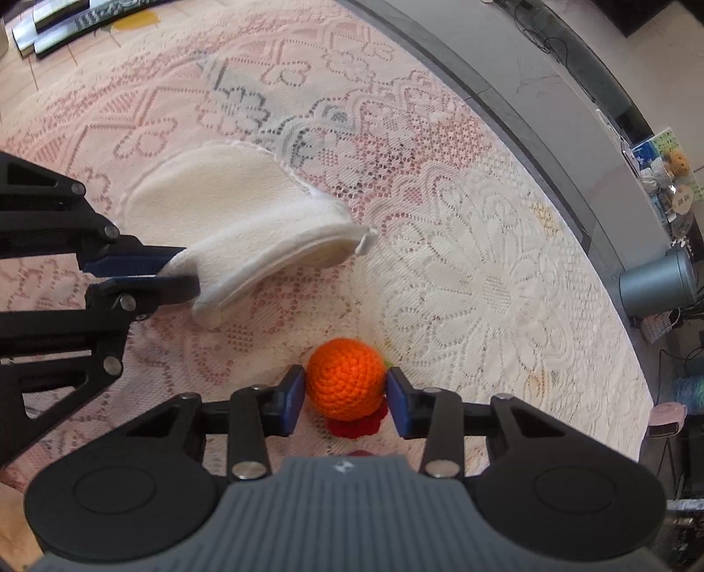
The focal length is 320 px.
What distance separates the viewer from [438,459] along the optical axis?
2.41 inches

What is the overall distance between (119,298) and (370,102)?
25.0 cm

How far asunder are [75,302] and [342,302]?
16.2cm

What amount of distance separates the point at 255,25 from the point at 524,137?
1259 mm

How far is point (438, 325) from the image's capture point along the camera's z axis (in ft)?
0.704

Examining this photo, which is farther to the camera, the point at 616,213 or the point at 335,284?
the point at 616,213

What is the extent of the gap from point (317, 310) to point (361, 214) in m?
0.073

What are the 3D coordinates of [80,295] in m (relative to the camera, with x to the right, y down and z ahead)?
(-0.153, -0.002, 0.143)

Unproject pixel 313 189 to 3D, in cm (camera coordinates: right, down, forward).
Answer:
(-2.2, -7.0, 20.5)

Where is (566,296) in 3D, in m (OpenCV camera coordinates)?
(0.223, -0.001, 0.281)

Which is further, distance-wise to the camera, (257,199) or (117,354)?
(257,199)

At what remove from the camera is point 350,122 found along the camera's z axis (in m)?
0.236

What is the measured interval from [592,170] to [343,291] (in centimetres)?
145.8

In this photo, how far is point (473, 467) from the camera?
0.638 feet

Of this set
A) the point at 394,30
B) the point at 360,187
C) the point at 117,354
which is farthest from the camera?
the point at 394,30

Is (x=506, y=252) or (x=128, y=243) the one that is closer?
(x=128, y=243)

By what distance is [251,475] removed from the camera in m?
0.056

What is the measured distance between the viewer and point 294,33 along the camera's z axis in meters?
0.249

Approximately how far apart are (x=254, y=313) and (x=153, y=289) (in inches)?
2.63

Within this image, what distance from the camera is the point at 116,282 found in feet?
0.335

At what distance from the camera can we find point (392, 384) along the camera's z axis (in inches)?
4.75

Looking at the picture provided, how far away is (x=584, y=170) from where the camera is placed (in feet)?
3.524

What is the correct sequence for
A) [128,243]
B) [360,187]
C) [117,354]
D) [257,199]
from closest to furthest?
[117,354] < [128,243] < [257,199] < [360,187]
